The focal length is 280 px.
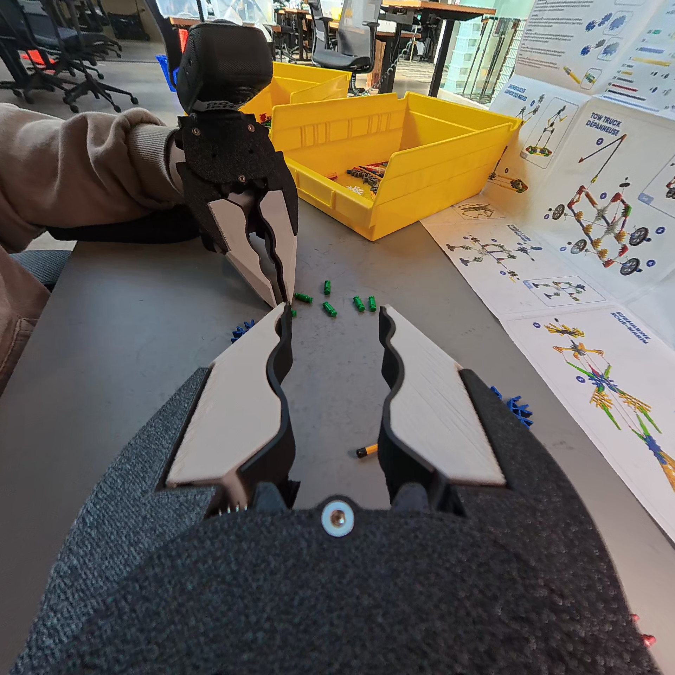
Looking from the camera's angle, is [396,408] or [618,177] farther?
[618,177]

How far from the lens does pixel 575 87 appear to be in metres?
0.331

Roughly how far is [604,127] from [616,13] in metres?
0.109

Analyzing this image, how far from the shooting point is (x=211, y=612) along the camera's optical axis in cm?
4.1

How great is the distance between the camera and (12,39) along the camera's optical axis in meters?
2.664

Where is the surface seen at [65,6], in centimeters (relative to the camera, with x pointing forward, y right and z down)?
(319.1, -306.8, -372.5)

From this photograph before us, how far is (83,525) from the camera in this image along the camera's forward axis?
0.178 ft

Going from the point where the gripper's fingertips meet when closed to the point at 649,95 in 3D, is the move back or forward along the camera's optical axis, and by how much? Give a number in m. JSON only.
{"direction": "forward", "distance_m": 0.121}

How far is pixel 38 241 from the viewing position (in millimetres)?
534

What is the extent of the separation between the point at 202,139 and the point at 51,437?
0.770 feet

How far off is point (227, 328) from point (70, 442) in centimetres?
12.6

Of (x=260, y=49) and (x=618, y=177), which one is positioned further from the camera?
(x=618, y=177)

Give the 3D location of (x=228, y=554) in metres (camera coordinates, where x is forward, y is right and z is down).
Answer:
(0.047, -0.018, 0.036)

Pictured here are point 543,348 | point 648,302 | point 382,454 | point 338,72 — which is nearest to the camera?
point 382,454

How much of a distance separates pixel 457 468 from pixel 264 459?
0.045 meters

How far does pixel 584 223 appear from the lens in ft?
1.112

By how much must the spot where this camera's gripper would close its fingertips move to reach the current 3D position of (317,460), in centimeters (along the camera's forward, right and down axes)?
(2.9, -1.3, 9.3)

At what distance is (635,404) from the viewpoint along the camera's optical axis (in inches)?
8.77

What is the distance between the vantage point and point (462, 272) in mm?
327

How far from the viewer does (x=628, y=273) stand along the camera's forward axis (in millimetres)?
301

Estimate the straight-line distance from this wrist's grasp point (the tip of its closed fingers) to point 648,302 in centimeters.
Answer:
33.9

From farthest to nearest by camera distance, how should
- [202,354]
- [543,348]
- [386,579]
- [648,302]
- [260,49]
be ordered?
[648,302] → [543,348] → [202,354] → [260,49] → [386,579]

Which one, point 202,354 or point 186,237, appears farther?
point 186,237

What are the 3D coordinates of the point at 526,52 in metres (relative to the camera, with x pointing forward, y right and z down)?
(0.400, 0.267, -0.402)

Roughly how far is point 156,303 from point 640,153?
0.498 meters

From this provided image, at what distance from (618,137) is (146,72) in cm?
616.9

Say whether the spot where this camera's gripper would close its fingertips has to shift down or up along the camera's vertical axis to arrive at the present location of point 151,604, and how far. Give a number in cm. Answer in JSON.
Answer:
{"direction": "down", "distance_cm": 5.4}
